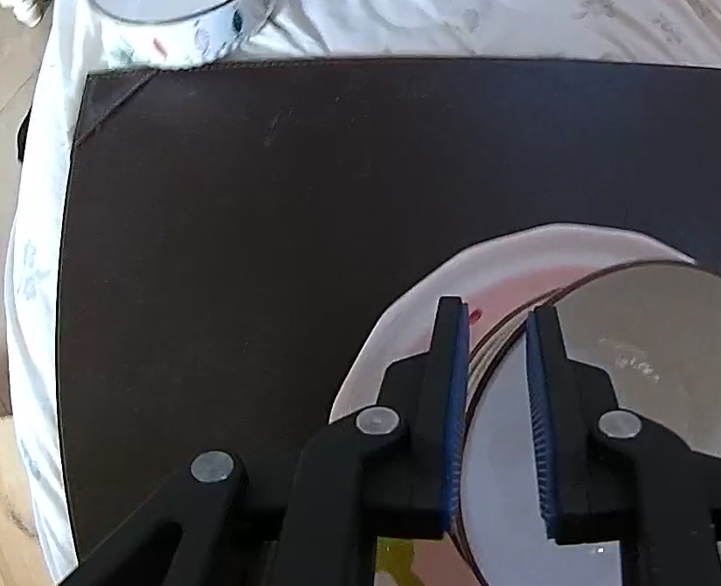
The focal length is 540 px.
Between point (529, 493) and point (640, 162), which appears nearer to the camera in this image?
point (529, 493)

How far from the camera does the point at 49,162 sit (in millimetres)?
257

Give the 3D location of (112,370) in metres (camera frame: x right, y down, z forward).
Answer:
(-0.118, 0.041, 0.234)

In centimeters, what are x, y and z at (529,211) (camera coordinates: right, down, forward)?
(8.2, -3.9, 25.1)

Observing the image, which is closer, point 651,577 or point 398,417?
point 651,577

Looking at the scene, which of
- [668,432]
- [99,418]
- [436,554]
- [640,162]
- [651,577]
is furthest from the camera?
[640,162]

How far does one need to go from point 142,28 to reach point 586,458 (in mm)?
242

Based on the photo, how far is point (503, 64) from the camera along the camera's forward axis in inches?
10.61

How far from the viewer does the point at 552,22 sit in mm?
278

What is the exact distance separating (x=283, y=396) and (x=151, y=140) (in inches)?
5.60

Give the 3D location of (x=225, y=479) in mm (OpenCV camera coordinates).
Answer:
(-22, 29, 79)

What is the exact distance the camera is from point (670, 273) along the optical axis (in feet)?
0.422

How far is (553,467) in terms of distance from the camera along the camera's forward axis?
0.249 ft

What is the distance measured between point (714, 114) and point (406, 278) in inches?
8.57

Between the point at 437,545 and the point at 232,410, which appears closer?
the point at 437,545

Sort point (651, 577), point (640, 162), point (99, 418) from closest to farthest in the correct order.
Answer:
point (651, 577)
point (99, 418)
point (640, 162)

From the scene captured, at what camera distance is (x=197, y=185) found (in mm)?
252

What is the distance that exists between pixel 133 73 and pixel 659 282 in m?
0.275

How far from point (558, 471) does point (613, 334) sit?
70mm

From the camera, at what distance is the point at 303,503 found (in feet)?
0.239

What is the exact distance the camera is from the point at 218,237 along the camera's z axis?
247 mm

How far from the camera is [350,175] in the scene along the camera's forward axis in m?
0.254

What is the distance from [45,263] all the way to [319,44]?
0.189 m
